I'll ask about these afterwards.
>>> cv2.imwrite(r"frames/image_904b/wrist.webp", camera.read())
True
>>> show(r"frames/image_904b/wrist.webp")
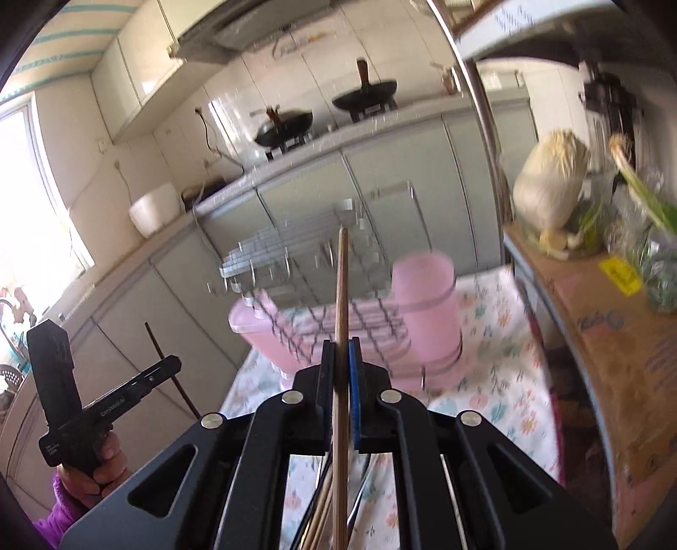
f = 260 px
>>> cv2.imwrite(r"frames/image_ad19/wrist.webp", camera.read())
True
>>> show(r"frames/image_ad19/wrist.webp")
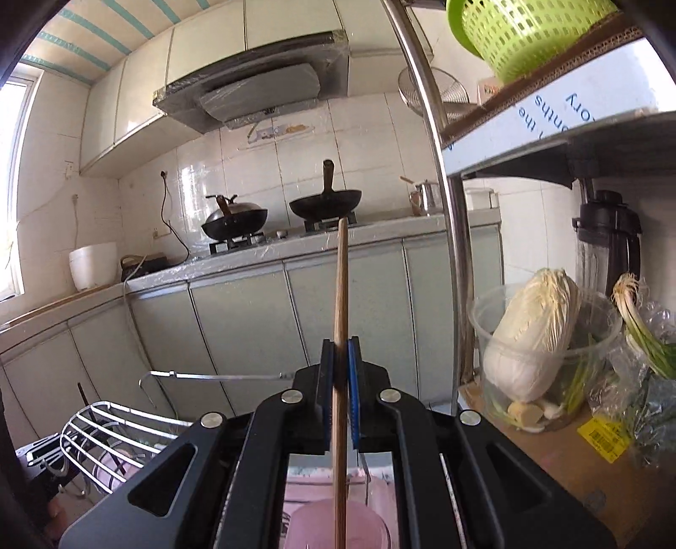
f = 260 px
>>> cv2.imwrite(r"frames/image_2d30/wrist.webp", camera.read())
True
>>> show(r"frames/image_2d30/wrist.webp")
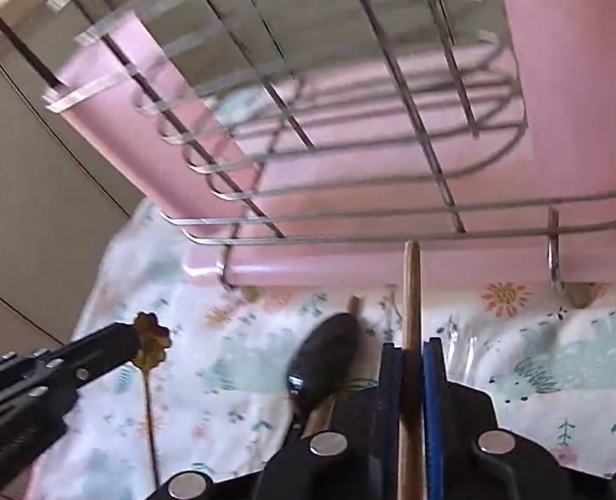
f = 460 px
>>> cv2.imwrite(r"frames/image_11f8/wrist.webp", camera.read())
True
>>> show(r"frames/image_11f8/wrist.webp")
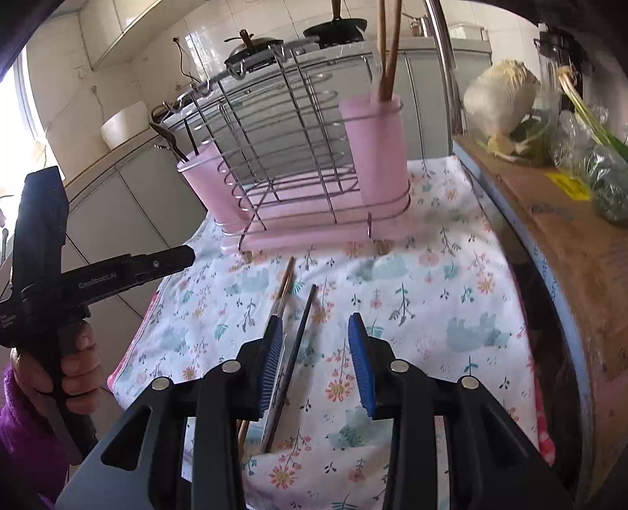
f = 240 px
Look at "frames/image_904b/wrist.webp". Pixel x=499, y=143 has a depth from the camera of 14.9 in.
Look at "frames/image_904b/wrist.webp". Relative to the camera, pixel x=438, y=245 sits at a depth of 40.9 in.
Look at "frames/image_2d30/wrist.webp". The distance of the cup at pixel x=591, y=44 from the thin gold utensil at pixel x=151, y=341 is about 8.9 in.
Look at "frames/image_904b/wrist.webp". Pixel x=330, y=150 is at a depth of 34.8 in.
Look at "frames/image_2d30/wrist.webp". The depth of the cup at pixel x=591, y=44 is 3.9 in.
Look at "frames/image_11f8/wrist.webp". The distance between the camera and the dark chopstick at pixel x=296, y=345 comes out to 9.0 in.
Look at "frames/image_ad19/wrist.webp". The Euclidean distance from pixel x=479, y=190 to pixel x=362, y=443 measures 37.4 in.
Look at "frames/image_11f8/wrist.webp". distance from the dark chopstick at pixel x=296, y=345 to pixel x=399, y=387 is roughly 6.8 in
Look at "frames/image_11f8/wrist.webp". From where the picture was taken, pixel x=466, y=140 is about 15.1 in away.
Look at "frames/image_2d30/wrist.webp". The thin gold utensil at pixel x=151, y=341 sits 8.8 in from the camera.
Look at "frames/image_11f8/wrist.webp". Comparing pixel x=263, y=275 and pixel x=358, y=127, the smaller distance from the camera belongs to pixel x=358, y=127.
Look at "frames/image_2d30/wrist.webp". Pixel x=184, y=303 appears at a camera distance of 12.5 in.
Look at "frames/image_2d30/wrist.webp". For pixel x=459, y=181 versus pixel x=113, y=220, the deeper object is pixel x=113, y=220.
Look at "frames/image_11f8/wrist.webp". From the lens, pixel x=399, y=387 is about 2.7 in away.
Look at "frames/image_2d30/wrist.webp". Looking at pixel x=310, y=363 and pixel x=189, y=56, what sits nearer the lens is pixel x=310, y=363.
